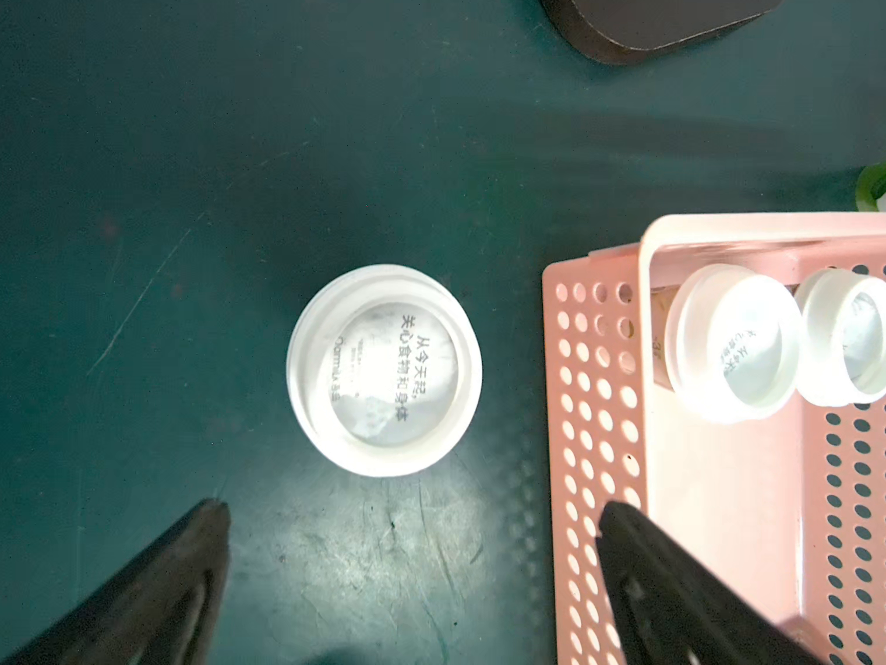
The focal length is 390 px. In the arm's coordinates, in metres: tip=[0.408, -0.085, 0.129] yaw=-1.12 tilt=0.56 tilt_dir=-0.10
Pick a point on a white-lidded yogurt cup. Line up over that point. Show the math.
White-lidded yogurt cup: at (384, 369)
Going straight down, the gripper lands at: (377, 457)
Offset right in the image: about 0.005 m
Offset up in the image: about 0.028 m
Image right, in the arm's axes = (cos(yaw), sin(yaw)) = (cos(-1.12), sin(-1.12)) = (0.436, -0.900)
Image up, in the arm's axes = (-sin(yaw), cos(yaw)) = (0.900, 0.436)
Move = offset right * image right + offset up * image up = 0.005 * (0.436, -0.900) + 0.028 * (0.900, 0.436) = (0.027, 0.008) m
Goal = tip + move = (0.408, -0.085) + (0.027, 0.008) = (0.435, -0.077) m
Distance to move = sqrt(0.027^2 + 0.008^2) = 0.028 m
Lined up to begin with (within 0.02 m)? 0.028 >= 0.02, so no
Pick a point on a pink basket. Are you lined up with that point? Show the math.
Pink basket: at (815, 503)
Going straight down, the gripper lands at: (377, 457)
Offset right in the image: about 0.358 m
Offset up in the image: about -0.096 m
Image right, in the arm's axes = (cos(yaw), sin(yaw)) = (cos(-1.12), sin(-1.12)) = (0.436, -0.900)
Image up, in the arm's axes = (-sin(yaw), cos(yaw)) = (0.900, 0.436)
Move = offset right * image right + offset up * image up = 0.358 * (0.436, -0.900) + (-0.096) * (0.900, 0.436) = (0.070, -0.364) m
Goal = tip + move = (0.408, -0.085) + (0.070, -0.364) = (0.478, -0.449) m
Distance to move = sqrt(0.070^2 + (-0.364)^2) = 0.371 m
Lined up (within 0.02 m)? 0.371 >= 0.02, so no
